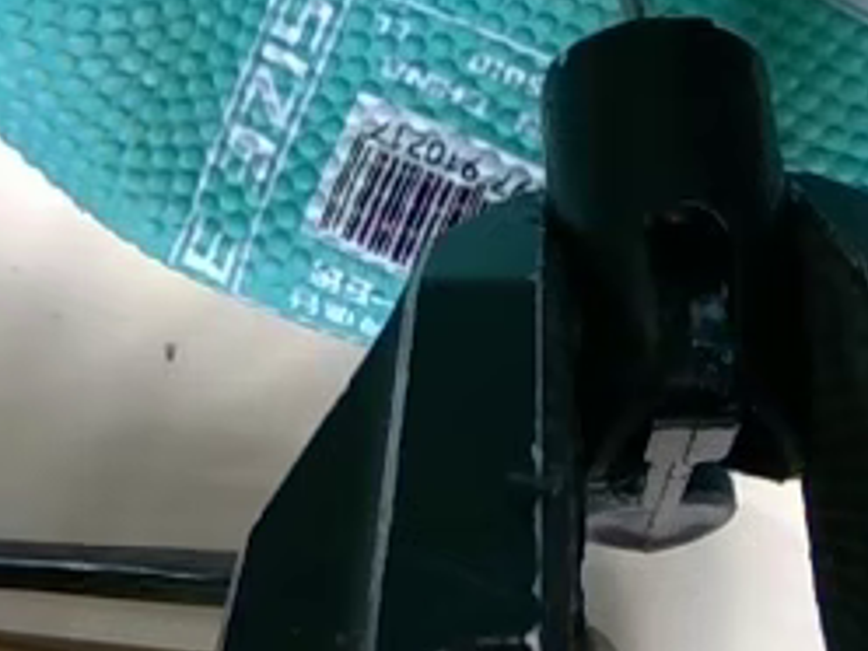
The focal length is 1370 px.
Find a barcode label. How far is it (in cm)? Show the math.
Position in the image: (404, 180)
Edges: (393, 269), (451, 130)
Span in the image = sqrt((451 - 393)^2 + (269 - 130)^2) = 151 px
True span: about 1.5 cm
Distance = focal length * true span / span in the image = 1370 * 1.5 / 151 = 13.6 cm
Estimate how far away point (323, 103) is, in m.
0.128
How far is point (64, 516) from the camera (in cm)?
23.0
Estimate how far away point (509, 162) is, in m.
0.129
